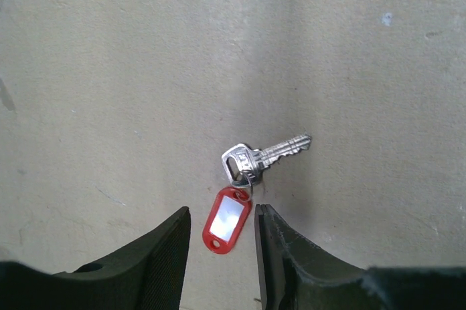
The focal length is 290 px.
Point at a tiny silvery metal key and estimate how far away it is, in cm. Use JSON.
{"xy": [254, 160], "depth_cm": 16.2}
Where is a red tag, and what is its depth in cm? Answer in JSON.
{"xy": [232, 202], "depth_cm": 17.2}
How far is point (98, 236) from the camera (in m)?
0.228
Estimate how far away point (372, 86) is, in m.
0.132
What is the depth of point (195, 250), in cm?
19.4
